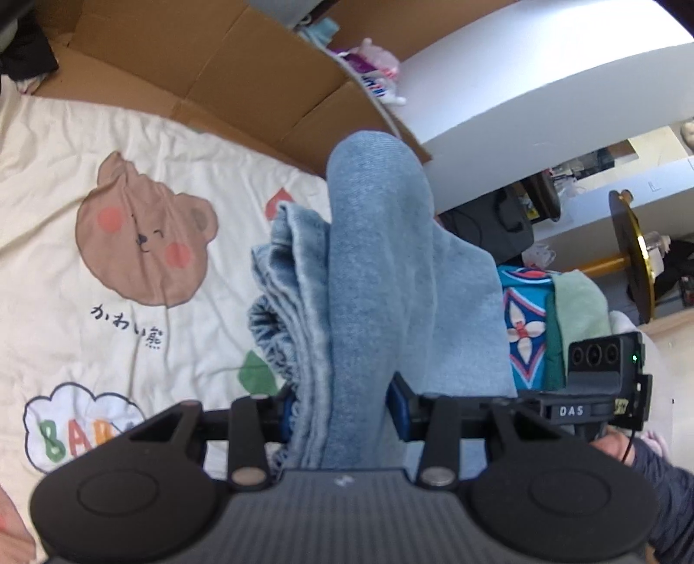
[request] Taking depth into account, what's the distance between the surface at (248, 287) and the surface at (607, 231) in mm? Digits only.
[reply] 2251
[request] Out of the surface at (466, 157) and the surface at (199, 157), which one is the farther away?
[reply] surface at (466, 157)
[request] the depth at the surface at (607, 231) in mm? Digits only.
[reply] 1576
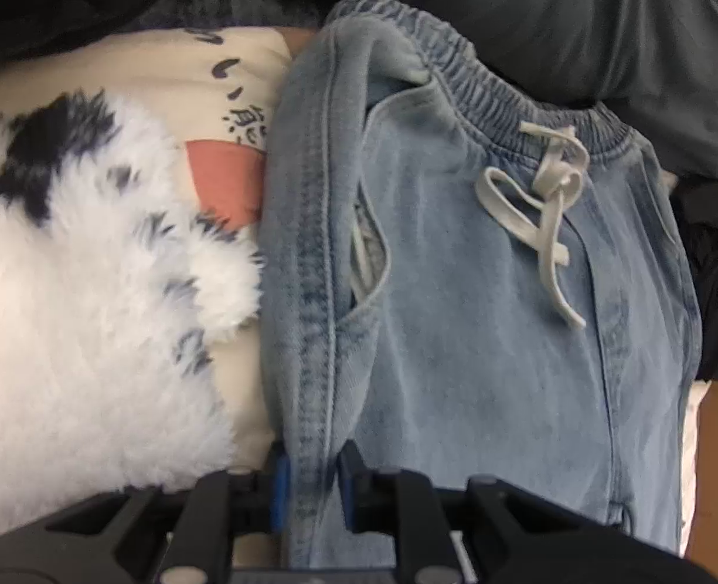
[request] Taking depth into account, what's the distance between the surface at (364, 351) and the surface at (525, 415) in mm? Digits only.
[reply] 135
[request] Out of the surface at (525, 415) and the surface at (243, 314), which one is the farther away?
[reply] surface at (525, 415)
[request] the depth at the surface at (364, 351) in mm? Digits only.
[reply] 144
